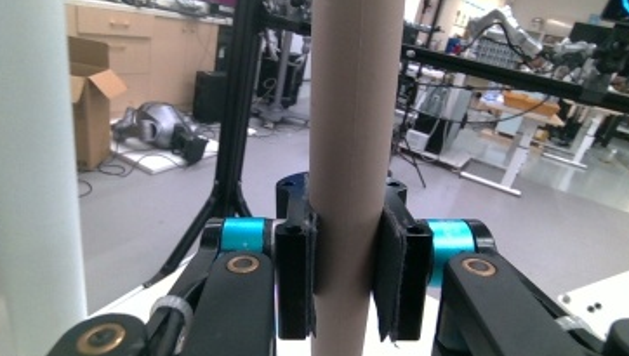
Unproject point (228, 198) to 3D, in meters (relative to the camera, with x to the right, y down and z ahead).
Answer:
(-0.347, 0.084, 1.506)

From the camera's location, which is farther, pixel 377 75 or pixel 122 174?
pixel 122 174

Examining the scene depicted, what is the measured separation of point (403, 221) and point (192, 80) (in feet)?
11.27

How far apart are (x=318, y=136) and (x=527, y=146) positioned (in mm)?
3635

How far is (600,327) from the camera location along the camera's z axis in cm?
27.6

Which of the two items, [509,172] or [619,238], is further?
[509,172]

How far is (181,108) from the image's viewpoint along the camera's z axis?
10.518ft

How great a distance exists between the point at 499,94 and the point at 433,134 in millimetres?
638

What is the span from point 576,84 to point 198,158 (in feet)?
6.70

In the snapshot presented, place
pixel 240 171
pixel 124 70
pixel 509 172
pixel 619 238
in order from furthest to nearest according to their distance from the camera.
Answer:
pixel 509 172 > pixel 619 238 > pixel 124 70 > pixel 240 171

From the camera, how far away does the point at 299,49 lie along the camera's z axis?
13.125 feet

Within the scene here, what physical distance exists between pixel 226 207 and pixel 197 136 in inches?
41.01

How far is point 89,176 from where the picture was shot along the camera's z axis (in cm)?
200.4

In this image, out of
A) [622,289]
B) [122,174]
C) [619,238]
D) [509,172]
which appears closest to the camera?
[622,289]

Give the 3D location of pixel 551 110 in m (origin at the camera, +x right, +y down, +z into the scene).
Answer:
(1.875, -0.535, 3.052)

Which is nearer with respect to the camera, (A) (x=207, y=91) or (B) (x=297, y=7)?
(B) (x=297, y=7)

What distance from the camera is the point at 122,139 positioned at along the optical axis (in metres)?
2.38

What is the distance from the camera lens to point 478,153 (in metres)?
4.06

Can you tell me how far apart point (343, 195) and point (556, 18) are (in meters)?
5.83

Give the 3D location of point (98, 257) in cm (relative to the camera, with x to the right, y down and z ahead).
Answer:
(-85.9, 31.7, 145.1)

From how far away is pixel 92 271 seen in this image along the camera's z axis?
1375 millimetres

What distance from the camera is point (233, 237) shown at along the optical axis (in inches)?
3.36

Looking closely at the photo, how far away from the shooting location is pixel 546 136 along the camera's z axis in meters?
5.13
